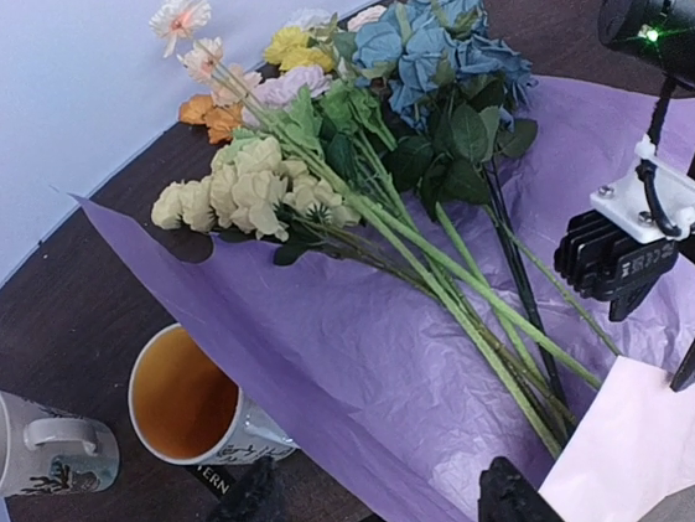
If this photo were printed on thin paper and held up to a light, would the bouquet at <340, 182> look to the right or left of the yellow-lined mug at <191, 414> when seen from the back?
Left.
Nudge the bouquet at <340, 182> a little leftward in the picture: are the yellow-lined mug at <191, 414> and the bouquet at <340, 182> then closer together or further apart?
Closer together.
